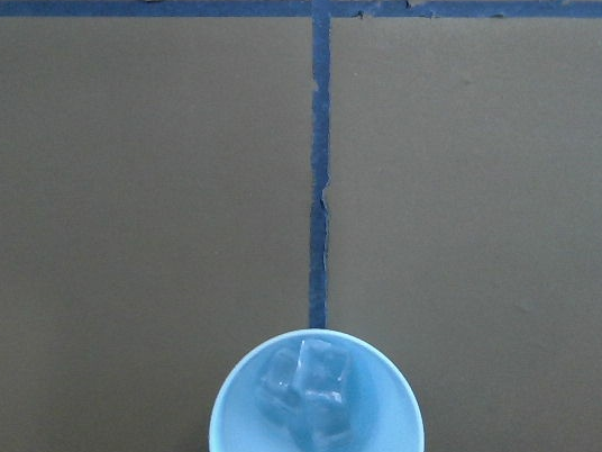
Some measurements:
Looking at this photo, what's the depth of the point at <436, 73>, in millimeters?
Roughly 286 millimeters.
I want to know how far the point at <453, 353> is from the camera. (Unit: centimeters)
Roughly 27.3 centimeters.
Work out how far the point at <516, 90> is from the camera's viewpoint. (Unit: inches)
Roughly 11.3 inches.
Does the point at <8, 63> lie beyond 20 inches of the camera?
No.
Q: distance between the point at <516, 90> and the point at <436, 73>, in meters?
Roughly 0.044 meters.
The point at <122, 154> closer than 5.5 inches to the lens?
No.
